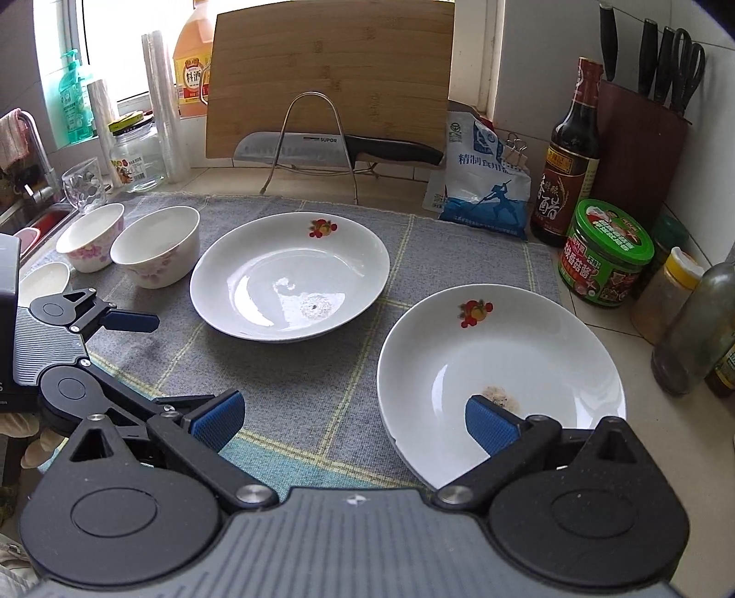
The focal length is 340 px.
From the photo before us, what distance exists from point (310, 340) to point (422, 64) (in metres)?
0.369

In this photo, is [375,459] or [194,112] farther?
[194,112]

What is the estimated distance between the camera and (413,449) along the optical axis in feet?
0.615

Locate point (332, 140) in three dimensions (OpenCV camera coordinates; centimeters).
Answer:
(-2.9, -22.6, 40.5)

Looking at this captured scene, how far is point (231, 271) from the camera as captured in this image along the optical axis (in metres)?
0.325

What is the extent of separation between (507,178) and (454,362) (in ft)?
0.854

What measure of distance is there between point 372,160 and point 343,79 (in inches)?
4.81

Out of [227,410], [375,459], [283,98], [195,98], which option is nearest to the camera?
[227,410]

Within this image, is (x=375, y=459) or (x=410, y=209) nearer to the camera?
(x=375, y=459)

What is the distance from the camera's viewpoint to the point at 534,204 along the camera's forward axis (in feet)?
1.266

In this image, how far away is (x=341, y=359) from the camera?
0.265 meters

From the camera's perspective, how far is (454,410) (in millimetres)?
224

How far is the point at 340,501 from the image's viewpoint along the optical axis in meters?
0.055

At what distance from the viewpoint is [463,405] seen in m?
0.226

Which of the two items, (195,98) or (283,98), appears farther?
(195,98)

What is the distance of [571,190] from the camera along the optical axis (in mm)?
321

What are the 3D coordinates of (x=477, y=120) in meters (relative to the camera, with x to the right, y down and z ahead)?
(0.154, -0.243, 0.360)

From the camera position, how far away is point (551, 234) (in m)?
0.369

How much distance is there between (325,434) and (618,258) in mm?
309

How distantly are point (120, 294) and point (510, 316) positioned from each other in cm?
39.8

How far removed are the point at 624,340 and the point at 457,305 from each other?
201 millimetres

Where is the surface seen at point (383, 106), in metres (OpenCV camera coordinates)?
(0.037, -0.268, 0.384)

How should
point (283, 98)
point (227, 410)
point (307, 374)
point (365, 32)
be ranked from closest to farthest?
point (227, 410) < point (307, 374) < point (365, 32) < point (283, 98)
